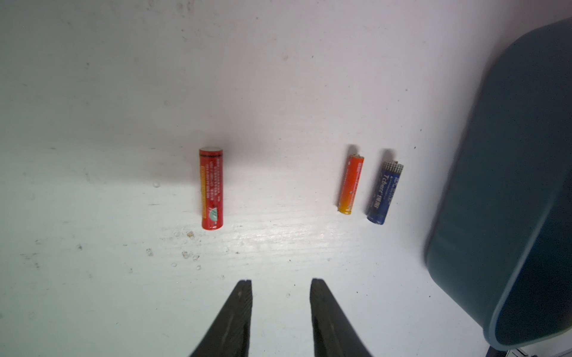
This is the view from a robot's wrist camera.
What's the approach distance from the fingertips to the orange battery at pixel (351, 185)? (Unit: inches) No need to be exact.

About 3 inches, forward only.

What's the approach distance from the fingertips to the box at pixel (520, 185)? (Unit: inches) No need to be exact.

About 2 inches, forward only.

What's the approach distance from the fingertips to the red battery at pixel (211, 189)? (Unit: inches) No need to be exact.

About 2 inches, forward only.

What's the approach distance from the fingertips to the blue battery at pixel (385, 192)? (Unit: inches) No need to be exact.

About 3 inches, forward only.

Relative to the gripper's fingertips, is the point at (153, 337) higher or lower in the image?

The point at (153, 337) is lower in the image.

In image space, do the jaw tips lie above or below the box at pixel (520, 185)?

In the photo, the jaw tips are below the box at pixel (520, 185).

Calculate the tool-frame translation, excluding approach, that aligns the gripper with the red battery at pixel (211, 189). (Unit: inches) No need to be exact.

Go 2 inches left and 1 inch up.

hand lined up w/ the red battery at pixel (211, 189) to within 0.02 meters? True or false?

False

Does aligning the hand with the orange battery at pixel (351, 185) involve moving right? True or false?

True

